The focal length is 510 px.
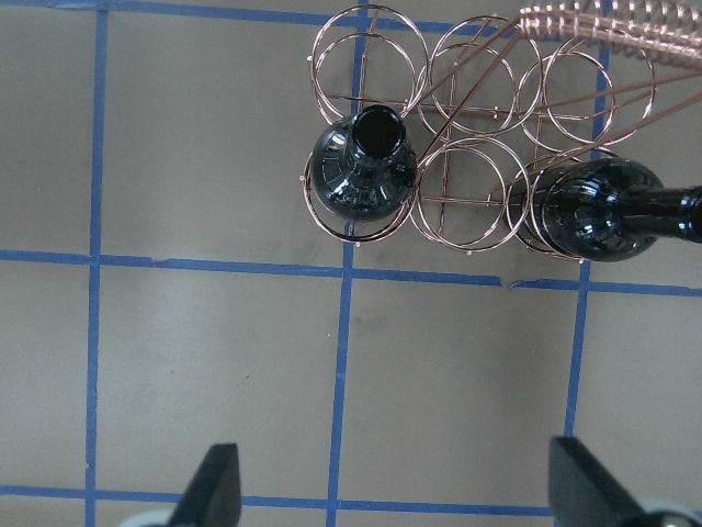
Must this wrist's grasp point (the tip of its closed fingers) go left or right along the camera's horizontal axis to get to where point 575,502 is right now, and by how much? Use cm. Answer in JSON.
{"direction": "right", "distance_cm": 4.5}

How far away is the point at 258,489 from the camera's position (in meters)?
0.516

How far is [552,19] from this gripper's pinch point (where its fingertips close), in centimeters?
15.6

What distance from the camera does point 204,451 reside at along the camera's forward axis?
0.511 m

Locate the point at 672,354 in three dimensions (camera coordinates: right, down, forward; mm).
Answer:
(323, 96, 517)

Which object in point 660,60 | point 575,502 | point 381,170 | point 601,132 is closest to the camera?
point 575,502

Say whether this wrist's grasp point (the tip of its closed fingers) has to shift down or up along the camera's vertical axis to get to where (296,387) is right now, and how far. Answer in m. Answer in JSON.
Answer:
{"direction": "down", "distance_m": 0.067}

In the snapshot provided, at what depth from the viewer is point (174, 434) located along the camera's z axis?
508mm

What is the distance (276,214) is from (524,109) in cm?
26.1

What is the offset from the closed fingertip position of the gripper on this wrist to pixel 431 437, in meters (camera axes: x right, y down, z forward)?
(0.065, 0.121, 0.357)

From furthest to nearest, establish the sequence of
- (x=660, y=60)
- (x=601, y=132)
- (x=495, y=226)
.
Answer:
(x=601, y=132)
(x=495, y=226)
(x=660, y=60)

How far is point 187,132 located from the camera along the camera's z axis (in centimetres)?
48.3

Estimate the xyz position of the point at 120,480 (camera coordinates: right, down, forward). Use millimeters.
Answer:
(-240, 222, 511)

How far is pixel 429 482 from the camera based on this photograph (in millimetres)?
521

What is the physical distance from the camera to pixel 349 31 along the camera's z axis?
1.575ft

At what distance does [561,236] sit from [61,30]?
1.570 feet

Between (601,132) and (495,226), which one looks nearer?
(495,226)

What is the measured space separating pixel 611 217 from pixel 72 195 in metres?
0.465

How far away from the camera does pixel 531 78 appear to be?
48.8 cm

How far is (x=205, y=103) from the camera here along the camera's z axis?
48.1 centimetres

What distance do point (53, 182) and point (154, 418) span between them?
0.249 meters

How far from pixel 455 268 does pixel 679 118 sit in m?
0.266

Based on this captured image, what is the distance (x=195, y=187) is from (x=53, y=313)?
7.37 inches

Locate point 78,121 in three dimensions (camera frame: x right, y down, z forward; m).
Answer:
(-0.265, -0.132, 0.479)

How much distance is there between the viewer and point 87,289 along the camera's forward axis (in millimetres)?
493

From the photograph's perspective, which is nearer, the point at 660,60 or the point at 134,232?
the point at 660,60
